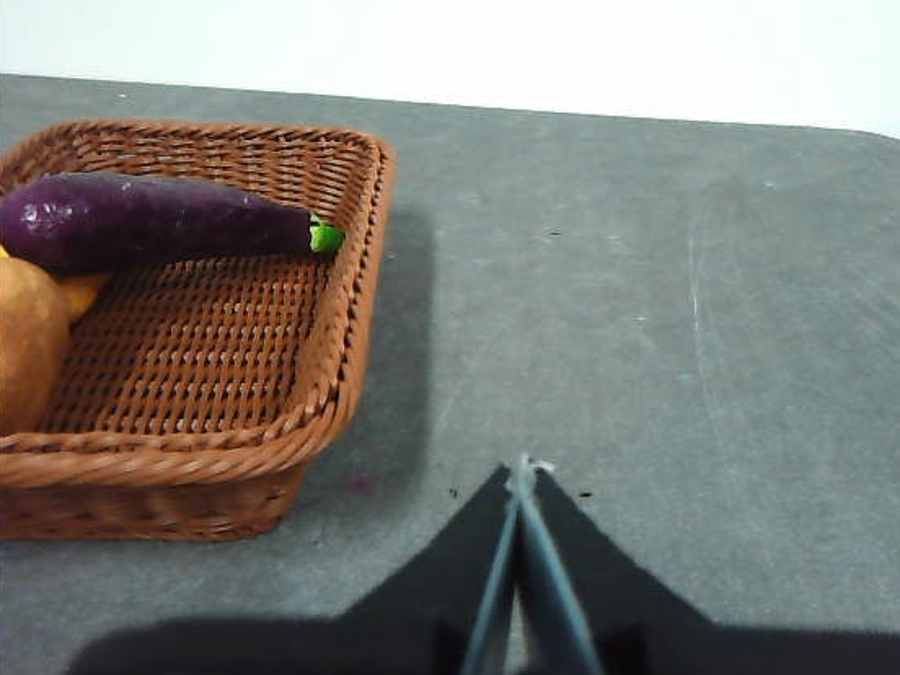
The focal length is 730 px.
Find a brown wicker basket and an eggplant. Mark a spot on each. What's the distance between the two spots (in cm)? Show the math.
Brown wicker basket: at (212, 374), depth ~ 31.8 cm
Eggplant: at (70, 222), depth ~ 28.2 cm
Difference in the image plane ~ 7.1 cm
Depth difference = 31.8 - 28.2 = 3.6 cm
Straight-line distance = sqrt(difference in the image plane**2 + depth difference**2) = sqrt(7.1**2 + 3.6**2) = 8.0 cm
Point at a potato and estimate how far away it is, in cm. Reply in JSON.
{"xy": [31, 312], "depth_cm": 25.4}
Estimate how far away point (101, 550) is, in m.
0.252
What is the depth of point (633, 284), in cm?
44.2
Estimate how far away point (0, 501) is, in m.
0.227
